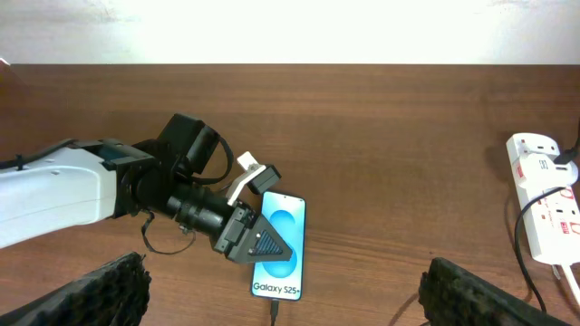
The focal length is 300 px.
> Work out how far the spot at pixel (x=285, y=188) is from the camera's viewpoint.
Around 51.7 centimeters.
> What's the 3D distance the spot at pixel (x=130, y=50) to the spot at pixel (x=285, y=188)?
Around 53.3 centimeters.
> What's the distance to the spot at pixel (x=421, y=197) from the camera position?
Around 47.7 centimeters.
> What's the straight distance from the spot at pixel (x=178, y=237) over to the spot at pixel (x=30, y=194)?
Around 30.7 centimeters.
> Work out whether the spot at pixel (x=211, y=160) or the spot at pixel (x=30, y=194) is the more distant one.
The spot at pixel (x=211, y=160).
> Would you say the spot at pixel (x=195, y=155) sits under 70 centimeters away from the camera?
Yes.
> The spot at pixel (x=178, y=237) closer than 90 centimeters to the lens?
Yes.
